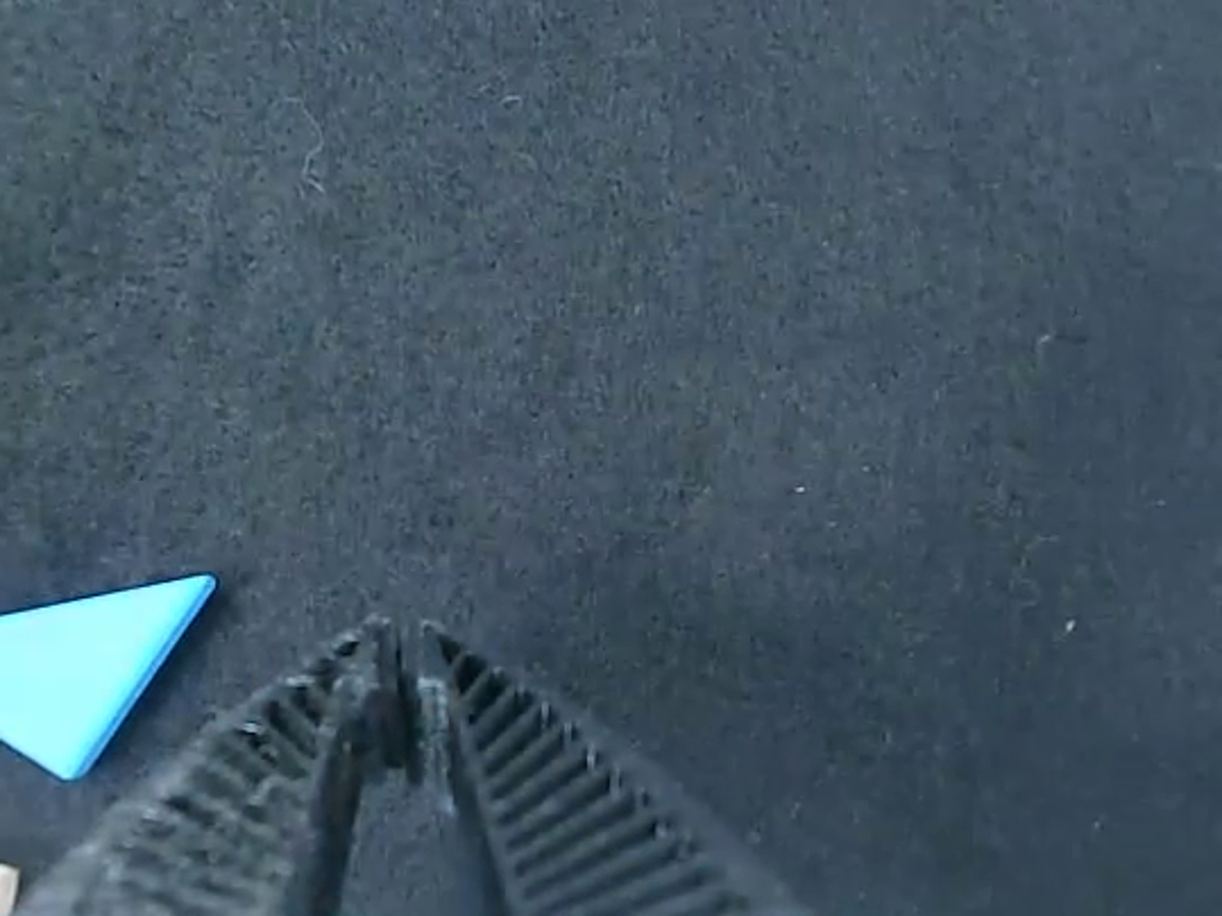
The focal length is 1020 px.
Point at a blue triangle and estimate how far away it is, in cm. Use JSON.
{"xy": [51, 679], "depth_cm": 14.5}
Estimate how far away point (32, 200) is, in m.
0.16
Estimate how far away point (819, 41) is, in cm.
18.1
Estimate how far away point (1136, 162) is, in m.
0.18
